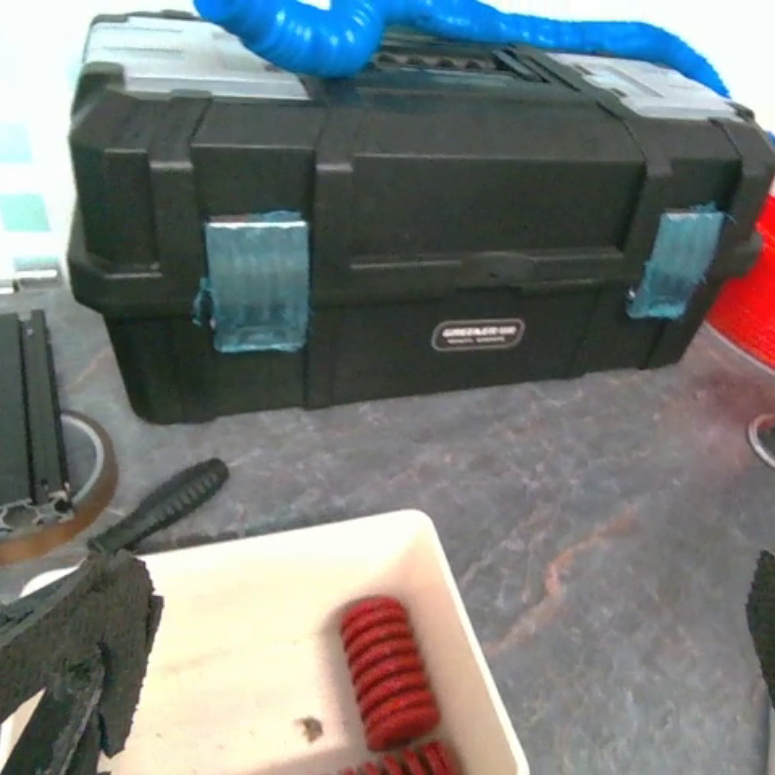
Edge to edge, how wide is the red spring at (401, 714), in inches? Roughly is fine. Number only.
1

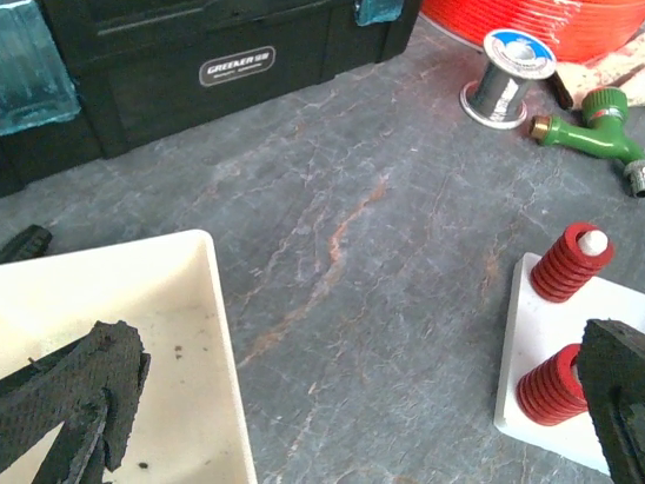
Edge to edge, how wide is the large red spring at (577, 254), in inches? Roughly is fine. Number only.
1

